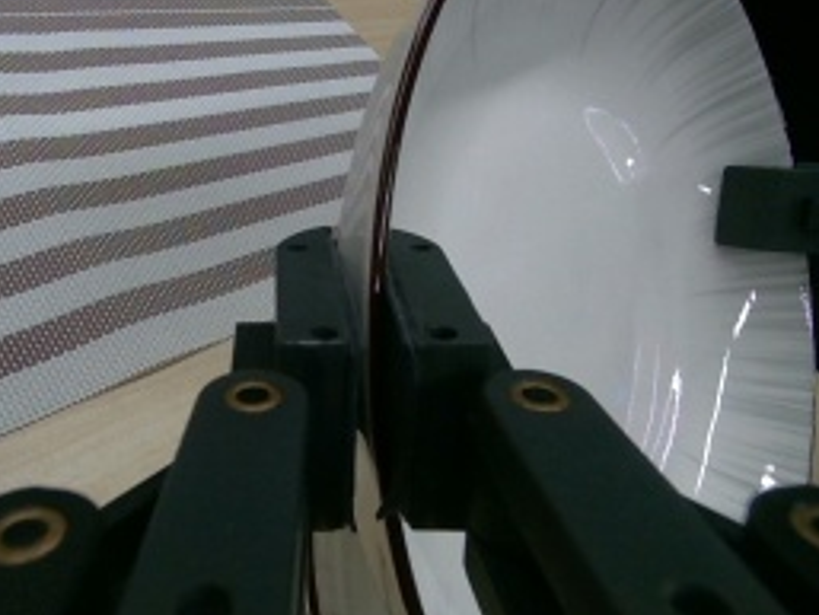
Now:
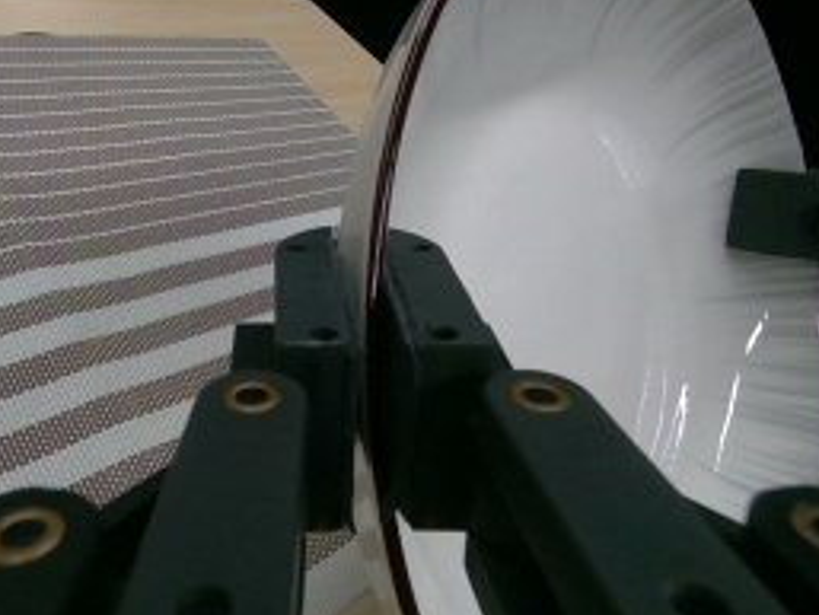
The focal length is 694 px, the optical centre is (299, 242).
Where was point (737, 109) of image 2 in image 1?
moved
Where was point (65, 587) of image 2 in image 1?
on the gripper
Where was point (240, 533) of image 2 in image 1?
on the gripper
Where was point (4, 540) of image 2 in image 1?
on the gripper
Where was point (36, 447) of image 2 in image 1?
out of view
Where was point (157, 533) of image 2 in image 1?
on the gripper
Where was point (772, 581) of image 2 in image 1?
on the gripper
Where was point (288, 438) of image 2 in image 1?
on the gripper
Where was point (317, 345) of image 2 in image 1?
on the gripper
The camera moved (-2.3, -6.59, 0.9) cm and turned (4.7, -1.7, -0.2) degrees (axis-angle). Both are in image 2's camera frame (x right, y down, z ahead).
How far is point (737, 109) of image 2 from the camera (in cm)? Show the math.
Match in image 1: it moved, so can't triangulate
Estimated depth ≈ 19.2 cm
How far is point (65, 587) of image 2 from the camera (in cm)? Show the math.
Match in image 1: it moves with the camera, so can't triangulate
Estimated depth ≈ 5.1 cm
